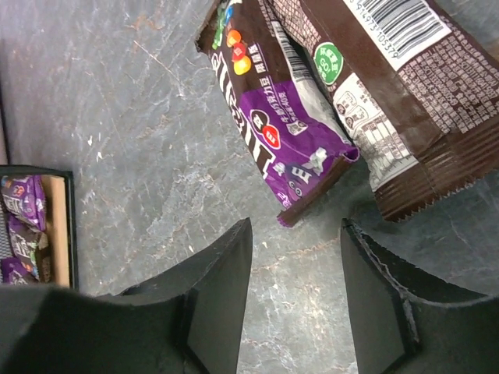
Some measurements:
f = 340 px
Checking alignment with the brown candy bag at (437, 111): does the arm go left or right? right
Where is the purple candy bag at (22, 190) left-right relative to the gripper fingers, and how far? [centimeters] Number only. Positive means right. -29.5
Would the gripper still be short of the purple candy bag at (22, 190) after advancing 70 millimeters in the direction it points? Yes.
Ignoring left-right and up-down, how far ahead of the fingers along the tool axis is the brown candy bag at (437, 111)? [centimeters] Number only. 1.0
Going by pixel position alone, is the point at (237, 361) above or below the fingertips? Below.
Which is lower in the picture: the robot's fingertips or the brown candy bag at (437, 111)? The robot's fingertips.
